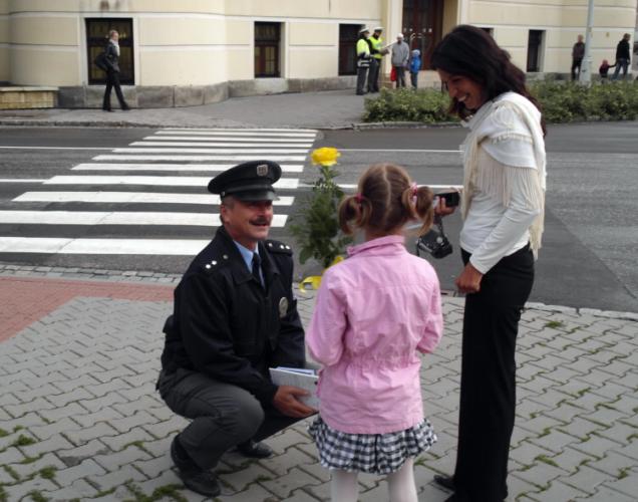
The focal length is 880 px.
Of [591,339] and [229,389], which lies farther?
[591,339]

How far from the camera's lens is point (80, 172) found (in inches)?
525

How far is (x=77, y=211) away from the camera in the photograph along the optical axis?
1070 centimetres

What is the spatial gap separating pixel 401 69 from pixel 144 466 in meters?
23.2

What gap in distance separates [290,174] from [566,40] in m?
23.6

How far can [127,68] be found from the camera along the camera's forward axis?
22.3 metres

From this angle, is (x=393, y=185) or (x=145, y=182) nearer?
(x=393, y=185)

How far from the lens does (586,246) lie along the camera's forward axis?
30.1ft

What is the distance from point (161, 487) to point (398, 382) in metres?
1.42

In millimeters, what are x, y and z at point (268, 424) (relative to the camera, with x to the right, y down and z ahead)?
(-236, 807, 4094)

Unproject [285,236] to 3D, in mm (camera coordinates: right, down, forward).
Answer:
(-364, -158, 9516)

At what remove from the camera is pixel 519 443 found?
14.9 ft

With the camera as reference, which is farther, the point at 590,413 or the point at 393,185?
the point at 590,413

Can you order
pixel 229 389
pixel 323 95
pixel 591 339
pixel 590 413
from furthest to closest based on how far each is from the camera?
pixel 323 95, pixel 591 339, pixel 590 413, pixel 229 389

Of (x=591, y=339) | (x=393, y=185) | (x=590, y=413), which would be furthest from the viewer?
(x=591, y=339)

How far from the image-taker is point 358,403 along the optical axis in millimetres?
3193

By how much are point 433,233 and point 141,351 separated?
2.75 meters

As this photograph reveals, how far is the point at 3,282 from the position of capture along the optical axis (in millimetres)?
7699

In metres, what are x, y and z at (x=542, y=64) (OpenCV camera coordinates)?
(8.54, -7.12, 33.56)

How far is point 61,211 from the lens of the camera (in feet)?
35.1

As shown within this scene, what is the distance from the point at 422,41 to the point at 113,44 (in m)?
12.7

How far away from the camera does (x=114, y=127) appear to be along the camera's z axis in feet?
65.1

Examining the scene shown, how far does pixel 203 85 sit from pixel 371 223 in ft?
68.2
